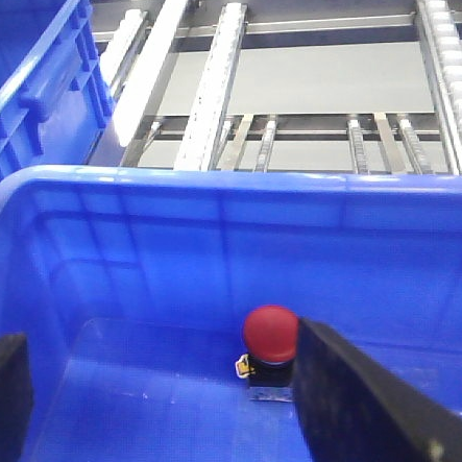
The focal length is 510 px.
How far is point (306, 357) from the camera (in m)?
0.11
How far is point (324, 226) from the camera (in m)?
0.29
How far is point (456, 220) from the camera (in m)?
0.27
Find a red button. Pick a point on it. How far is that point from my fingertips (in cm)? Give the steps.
Where the fingertips would meet: pixel (161, 364), depth ≈ 11.7 cm
Red button: pixel (271, 325), depth ≈ 31.3 cm
Forward = object depth − fingertip depth = 31.3 − 11.7 = 19.6 cm
Right of the fingertips ≈ 6.9 cm
Down from the fingertips ≈ 2.9 cm
Straight-line distance = √(forward² + right² + down²) = √(19.6² + 6.9² + 2.9²) = 21.0 cm
